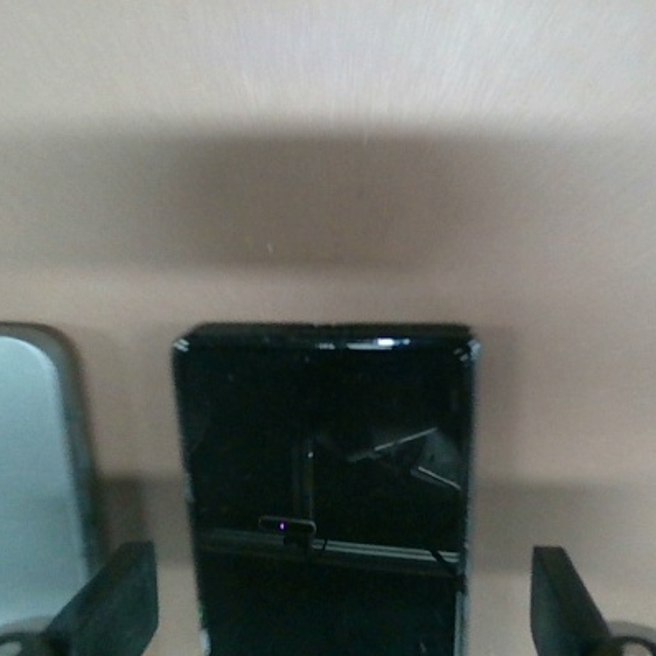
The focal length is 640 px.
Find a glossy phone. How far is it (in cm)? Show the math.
Pixel: (330, 501)
Edges: (190, 522), (468, 522)
Size in the image = 468 - 190 = 278 px
Physical size ≈ 6.8 cm
Depth = focal length · physical size / size in the image = 640 · 6.8 / 278 = 15.7 cm
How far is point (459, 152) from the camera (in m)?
0.138
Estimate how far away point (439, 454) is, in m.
0.148
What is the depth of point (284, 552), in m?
0.156
